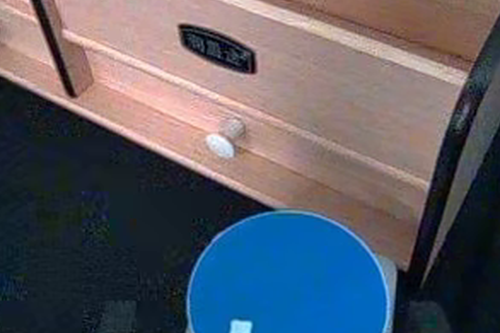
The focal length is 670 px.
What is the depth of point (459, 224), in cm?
24.7
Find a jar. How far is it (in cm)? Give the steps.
Pixel: (290, 306)
Edge pixels: (190, 318), (391, 318)
Size in the image = 391 - 190 = 201 px
Real size ≈ 5.2 cm
Distance from the camera = focal length × real size / size in the image = 670 × 5.2 / 201 = 17.3 cm
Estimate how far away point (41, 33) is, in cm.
29.6
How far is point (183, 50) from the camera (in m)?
0.237
